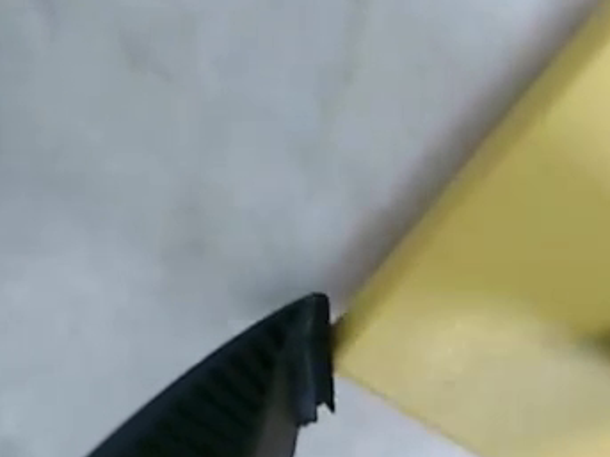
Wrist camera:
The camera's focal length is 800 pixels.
Looking through the camera, the spot at (175, 274) is about 13 cm away.
The image puts the spot at (585, 200) at a depth of 10 cm.
Measured in 3D, the distance from the spot at (27, 216) to the spot at (438, 255) is 6 cm.
Taking depth into account, the spot at (577, 345) and the spot at (408, 283) are 3 cm apart.
A string stretched from the spot at (585, 200) to the spot at (175, 274) would measure 6 cm.
The depth of the spot at (271, 358) is 11 cm.
